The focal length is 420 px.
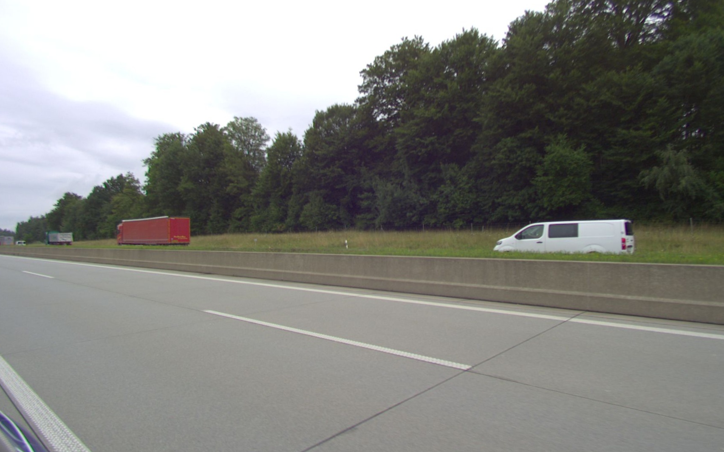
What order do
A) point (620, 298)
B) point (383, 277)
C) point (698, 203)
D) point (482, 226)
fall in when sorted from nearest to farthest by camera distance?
point (620, 298) < point (383, 277) < point (698, 203) < point (482, 226)

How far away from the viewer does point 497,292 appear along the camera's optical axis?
31.5 ft

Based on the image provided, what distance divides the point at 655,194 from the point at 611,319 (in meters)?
34.5

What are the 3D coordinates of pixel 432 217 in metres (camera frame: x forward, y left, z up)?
(48.80, -8.14, 0.90)

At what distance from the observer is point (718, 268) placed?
7167 mm

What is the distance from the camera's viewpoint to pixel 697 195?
3129cm

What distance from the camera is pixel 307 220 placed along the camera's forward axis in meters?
64.7

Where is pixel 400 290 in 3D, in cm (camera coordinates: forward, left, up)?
(1148, -103, -169)

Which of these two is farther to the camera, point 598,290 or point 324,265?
point 324,265

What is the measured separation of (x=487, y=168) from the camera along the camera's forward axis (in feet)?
146

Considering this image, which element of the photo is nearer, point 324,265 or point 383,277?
point 383,277

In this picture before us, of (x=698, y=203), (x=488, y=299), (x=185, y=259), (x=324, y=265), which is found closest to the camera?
(x=488, y=299)

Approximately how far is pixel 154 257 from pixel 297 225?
43878 millimetres

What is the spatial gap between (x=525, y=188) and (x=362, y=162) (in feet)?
91.1

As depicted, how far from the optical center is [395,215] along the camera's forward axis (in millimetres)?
50936

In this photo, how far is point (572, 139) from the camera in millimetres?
37690

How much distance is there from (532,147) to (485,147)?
4876 millimetres

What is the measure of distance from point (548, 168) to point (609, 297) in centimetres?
3150

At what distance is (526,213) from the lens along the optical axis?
41805 millimetres

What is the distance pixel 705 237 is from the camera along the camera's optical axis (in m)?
13.5

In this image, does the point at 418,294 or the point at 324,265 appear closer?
the point at 418,294

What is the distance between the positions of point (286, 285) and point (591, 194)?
34.0 m

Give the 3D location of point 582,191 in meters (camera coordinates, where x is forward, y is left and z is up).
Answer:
(36.47, -18.91, 2.89)
